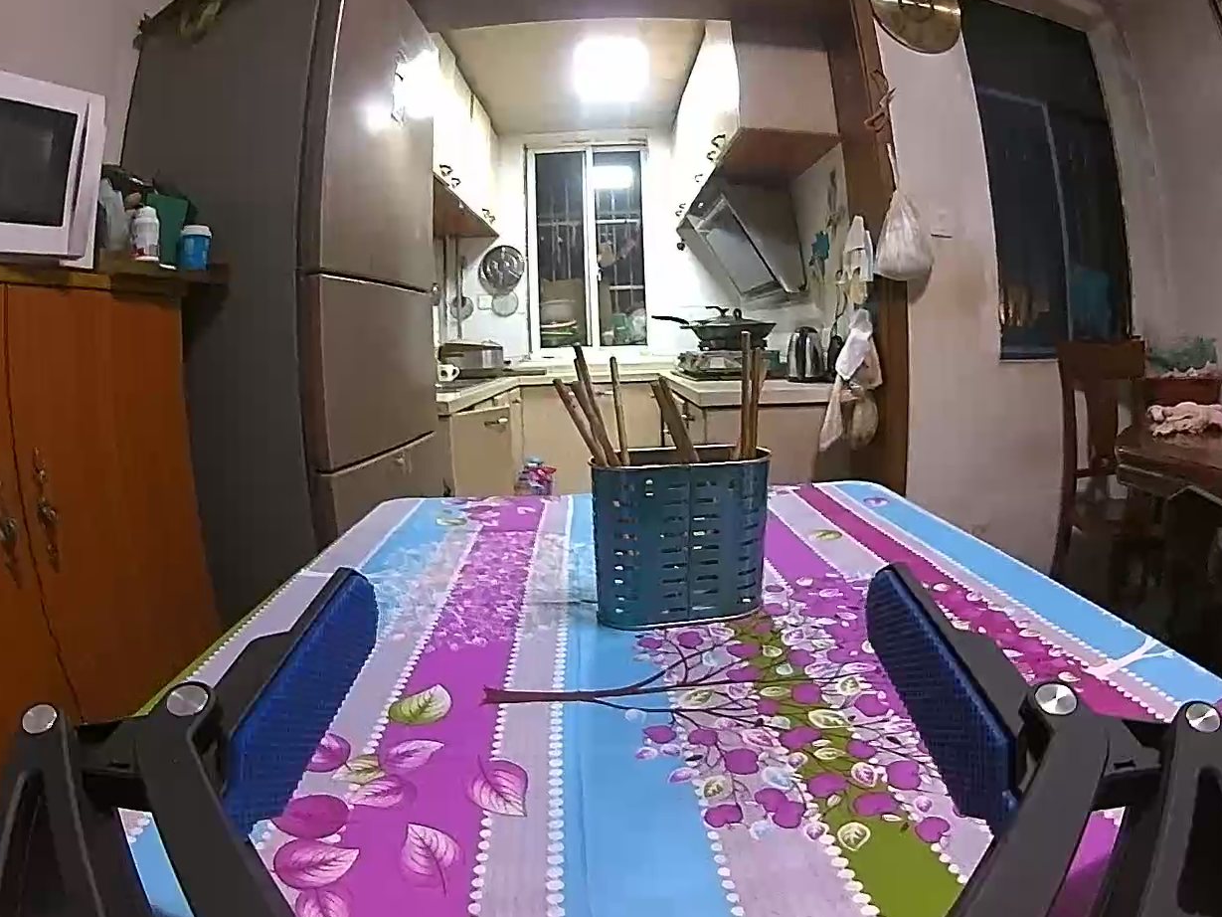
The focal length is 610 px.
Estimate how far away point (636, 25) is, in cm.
232.1
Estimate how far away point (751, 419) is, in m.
0.53
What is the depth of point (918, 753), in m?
0.28
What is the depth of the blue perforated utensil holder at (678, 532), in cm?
50.5
